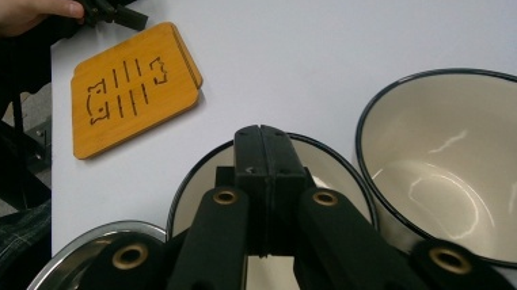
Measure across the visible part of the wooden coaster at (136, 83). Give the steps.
Real size ≈ 15.1 cm
Opposite edges: (72, 117), (191, 57)
Size in pixels = √((191 - 72)² + (117 - 57)²) = 133 px
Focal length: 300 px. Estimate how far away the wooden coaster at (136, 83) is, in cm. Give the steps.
Distance from the camera = focal length · real size / size in pixels = 300 · 15.1 / 133 = 34.1 cm
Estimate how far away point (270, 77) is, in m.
0.29
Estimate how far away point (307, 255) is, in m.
0.07
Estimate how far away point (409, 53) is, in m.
0.26
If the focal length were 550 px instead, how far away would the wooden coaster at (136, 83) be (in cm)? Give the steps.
Distance from the camera = focal length · real size / size in pixels = 550 · 15.1 / 133 = 62.4 cm
